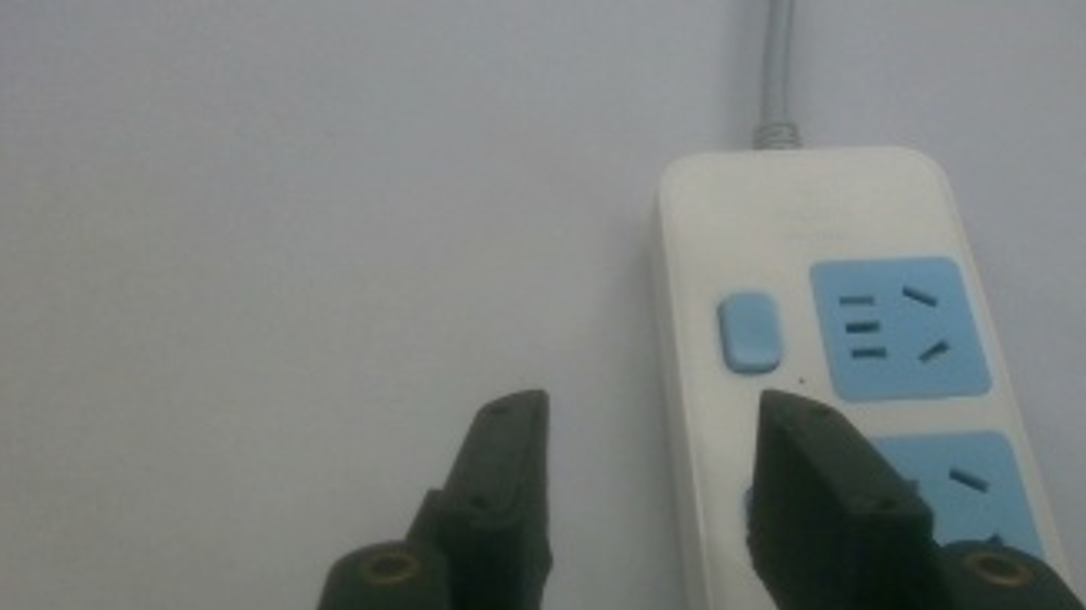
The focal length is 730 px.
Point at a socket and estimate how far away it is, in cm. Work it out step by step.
Location: (891, 301)
Edge pixels: (820, 332), (973, 326)
Apparent size = √((973 − 820)² + (332 − 326)²) = 153 px
Physical size ≈ 3.4 cm
Distance = focal length × physical size / apparent size = 730 × 3.4 / 153 = 16.2 cm
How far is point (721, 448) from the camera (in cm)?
14.8
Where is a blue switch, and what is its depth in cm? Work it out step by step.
Location: (747, 325)
Edge pixels: (721, 337), (777, 329)
Apparent size = √((777 − 721)² + (337 − 329)²) = 57 px
Physical size ≈ 1.2 cm
Distance = focal length × physical size / apparent size = 730 × 1.2 / 57 = 15.4 cm
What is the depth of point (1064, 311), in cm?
19.5
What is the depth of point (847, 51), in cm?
22.7
